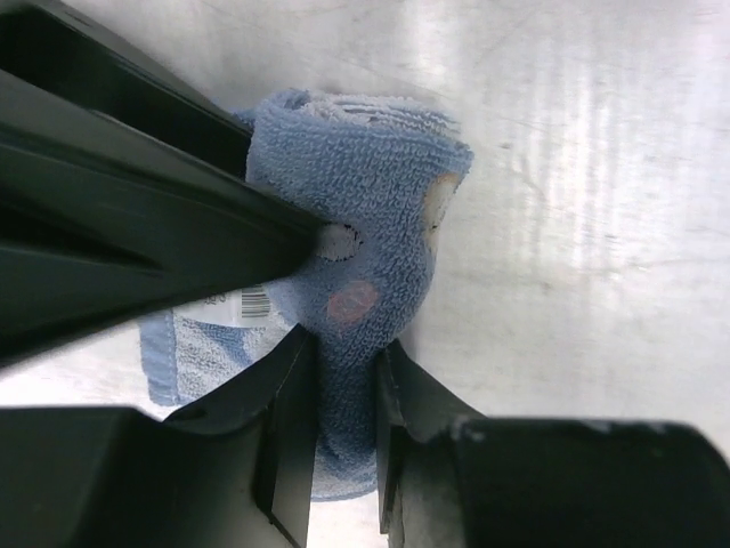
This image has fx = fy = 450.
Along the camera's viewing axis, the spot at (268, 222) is 10.0 cm out.
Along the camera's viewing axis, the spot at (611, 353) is 15.4 cm out.
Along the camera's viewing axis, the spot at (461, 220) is 14.7 cm out.
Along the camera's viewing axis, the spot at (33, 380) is 20.6 cm out.
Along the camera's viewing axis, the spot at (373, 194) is 11.2 cm out.
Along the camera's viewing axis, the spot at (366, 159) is 10.9 cm out.
